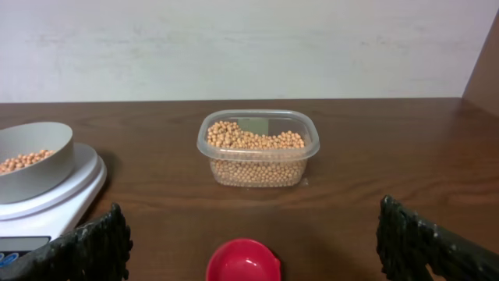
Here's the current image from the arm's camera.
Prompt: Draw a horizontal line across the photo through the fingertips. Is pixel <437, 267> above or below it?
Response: Below.

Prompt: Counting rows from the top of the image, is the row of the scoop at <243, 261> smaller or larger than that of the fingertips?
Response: Larger.

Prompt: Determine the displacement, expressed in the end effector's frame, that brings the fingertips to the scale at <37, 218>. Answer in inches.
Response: Left by 9.2 in, down by 4.9 in, forward by 5.6 in.

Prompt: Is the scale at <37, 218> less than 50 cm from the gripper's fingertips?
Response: Yes.

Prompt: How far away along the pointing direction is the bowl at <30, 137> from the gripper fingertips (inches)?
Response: 9.1 in.

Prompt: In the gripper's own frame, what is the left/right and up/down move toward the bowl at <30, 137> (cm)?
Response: Left by 29.3 cm, down by 6.6 cm.

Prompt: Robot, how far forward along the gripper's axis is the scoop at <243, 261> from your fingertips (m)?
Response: 0.095 m.

